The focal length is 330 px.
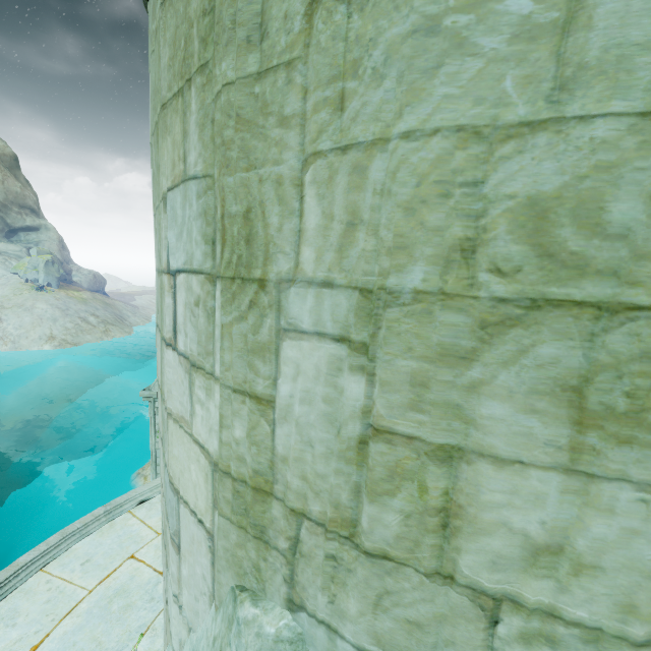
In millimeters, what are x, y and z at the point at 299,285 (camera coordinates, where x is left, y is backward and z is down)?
(81, -1015, -125)

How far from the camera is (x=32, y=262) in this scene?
4559cm

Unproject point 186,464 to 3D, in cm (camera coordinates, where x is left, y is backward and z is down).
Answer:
(69, -162, 69)

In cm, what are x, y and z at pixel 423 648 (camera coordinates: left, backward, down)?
(-29, -95, 95)

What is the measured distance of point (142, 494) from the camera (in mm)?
8250

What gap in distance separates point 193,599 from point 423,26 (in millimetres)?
2488

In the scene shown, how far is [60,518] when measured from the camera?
14.9 m

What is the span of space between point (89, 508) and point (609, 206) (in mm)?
20514

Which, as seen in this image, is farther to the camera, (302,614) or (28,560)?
(28,560)

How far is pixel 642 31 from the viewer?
62cm

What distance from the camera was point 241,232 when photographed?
3.71ft

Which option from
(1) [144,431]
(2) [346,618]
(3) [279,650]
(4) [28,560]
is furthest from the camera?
(1) [144,431]

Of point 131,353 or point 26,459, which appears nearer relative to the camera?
point 26,459

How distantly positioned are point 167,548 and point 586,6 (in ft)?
9.61

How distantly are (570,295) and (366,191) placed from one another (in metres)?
0.54

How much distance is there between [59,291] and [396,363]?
5975 centimetres

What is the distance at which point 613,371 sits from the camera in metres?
0.71

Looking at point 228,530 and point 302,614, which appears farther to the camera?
point 228,530

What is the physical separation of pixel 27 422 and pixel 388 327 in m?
42.0

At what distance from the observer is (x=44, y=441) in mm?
26844

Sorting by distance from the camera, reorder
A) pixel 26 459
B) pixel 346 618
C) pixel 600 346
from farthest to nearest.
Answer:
pixel 26 459 → pixel 346 618 → pixel 600 346

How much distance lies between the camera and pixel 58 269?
47.7m

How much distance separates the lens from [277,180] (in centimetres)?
102
